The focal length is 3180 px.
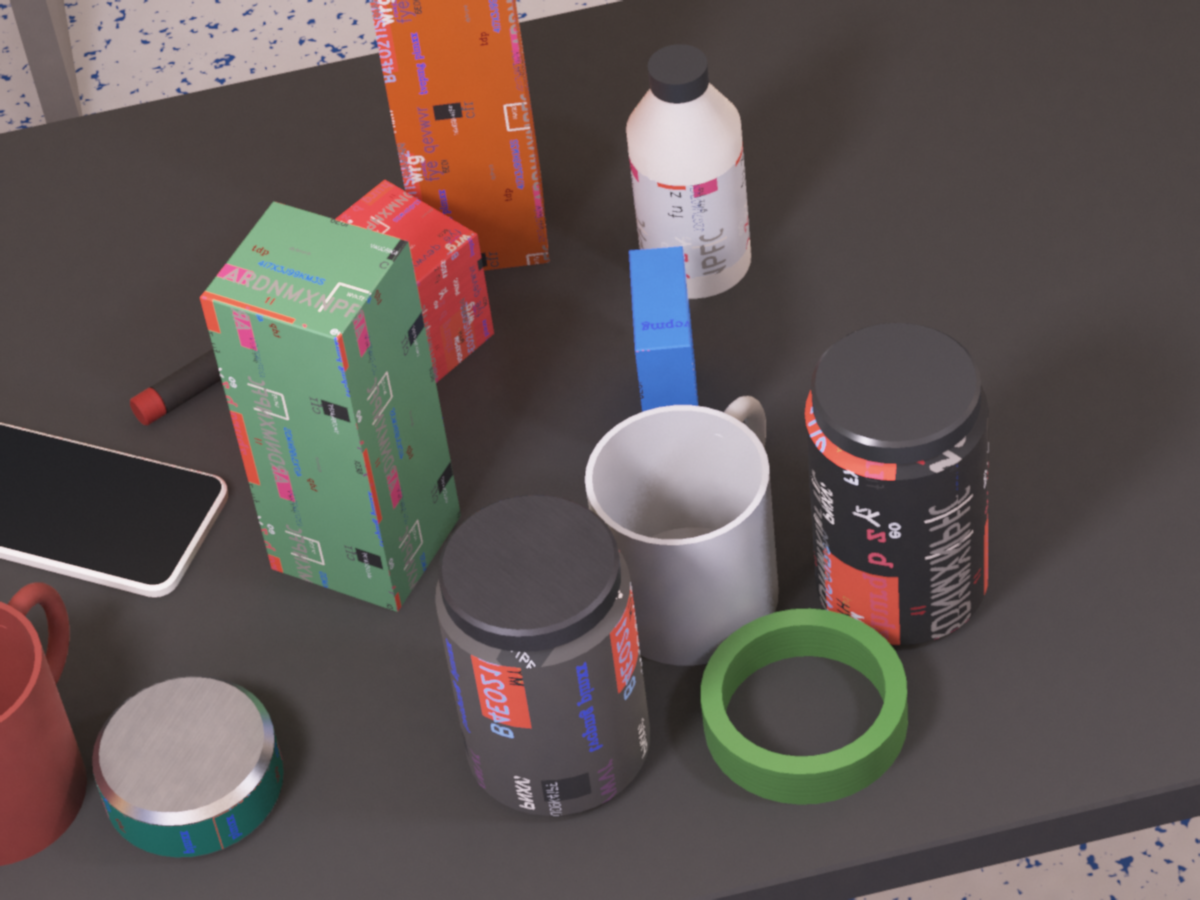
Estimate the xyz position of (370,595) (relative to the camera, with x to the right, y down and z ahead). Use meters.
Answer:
(-0.112, 0.071, 1.554)

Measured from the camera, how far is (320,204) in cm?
175.0

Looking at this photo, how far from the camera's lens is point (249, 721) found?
4.837ft

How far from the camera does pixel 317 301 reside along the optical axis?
56.08 inches

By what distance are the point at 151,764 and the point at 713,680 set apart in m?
0.262

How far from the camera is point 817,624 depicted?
149.6 cm

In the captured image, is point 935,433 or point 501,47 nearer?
point 935,433

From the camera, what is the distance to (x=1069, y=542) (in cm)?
154.6

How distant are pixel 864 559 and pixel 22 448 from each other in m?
0.456

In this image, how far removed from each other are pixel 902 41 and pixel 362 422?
490 millimetres

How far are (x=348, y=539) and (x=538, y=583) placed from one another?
0.570 ft

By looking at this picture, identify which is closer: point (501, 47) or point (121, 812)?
point (121, 812)

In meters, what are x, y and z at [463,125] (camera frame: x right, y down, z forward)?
(-0.070, -0.166, 1.625)

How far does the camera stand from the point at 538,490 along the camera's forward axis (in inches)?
62.93

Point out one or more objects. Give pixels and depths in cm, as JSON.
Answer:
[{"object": "box", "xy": [662, 328], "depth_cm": 154.3}, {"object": "jar", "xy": [543, 654], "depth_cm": 137.5}]

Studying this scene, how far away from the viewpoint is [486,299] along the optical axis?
65.01 inches

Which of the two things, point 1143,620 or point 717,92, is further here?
point 717,92

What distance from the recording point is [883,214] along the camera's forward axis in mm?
1705
